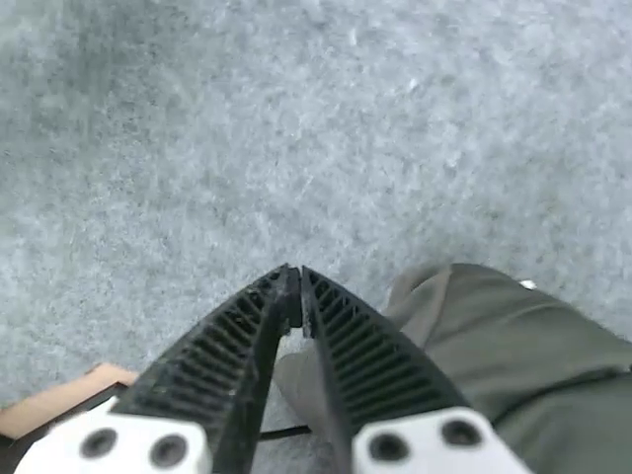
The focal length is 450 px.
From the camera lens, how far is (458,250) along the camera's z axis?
24.2cm

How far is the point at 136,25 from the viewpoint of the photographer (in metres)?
0.202

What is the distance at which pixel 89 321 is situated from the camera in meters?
0.220

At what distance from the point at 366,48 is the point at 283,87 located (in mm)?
44

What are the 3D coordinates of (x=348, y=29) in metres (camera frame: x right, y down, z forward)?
(0.018, -0.096, 0.215)

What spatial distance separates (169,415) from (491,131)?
0.687 feet

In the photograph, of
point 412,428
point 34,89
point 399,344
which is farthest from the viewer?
point 34,89

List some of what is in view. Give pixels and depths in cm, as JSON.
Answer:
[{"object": "olive shirt", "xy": [513, 346], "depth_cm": 18.2}]

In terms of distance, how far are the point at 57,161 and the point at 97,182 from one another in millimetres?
19

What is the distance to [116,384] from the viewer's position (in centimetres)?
22.8

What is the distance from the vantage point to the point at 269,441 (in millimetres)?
243

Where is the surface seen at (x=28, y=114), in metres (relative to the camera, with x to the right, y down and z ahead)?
(-0.127, -0.052, 0.201)

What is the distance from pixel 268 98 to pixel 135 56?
0.202 ft

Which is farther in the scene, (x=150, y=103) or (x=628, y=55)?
(x=628, y=55)

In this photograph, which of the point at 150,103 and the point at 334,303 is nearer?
the point at 334,303

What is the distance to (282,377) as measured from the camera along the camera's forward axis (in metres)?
0.232

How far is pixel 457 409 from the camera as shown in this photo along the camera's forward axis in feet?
0.270

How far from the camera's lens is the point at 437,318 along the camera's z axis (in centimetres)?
19.1
